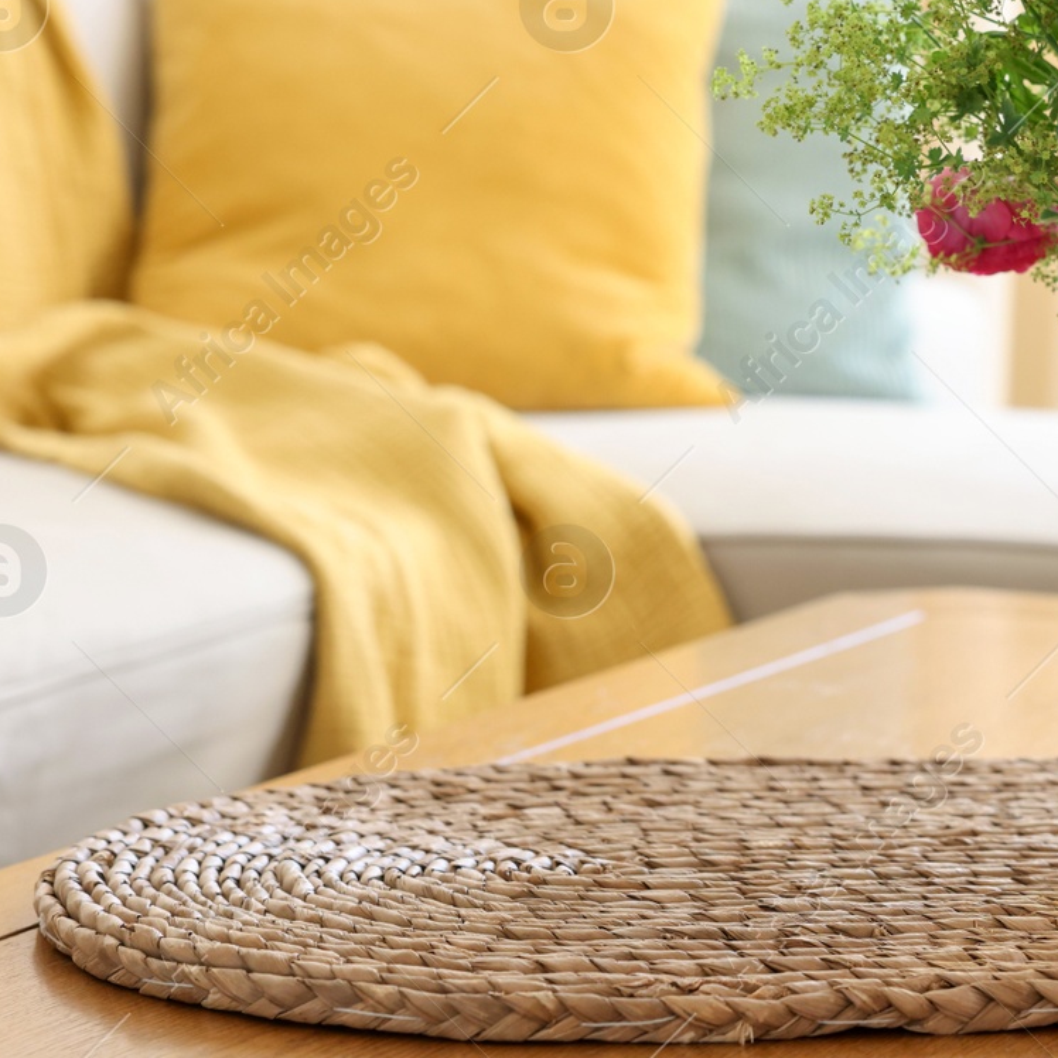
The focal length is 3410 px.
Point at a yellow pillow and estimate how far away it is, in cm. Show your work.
Position in the image: (437, 164)
Opposite edges: (156, 125), (699, 205)
Size in pixels = √((699 - 156)² + (205 - 125)²) = 549 px
Actual size ≈ 43.3 cm
Distance from the camera = focal length · actual size / size in pixels = 3410 · 43.3 / 549 = 268.9 cm
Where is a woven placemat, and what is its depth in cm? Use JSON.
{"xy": [921, 900], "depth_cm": 145.6}
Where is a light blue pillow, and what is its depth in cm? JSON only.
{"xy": [777, 232], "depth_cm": 281.2}
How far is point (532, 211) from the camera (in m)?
2.677
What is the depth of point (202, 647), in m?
2.018
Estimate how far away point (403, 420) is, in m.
2.340
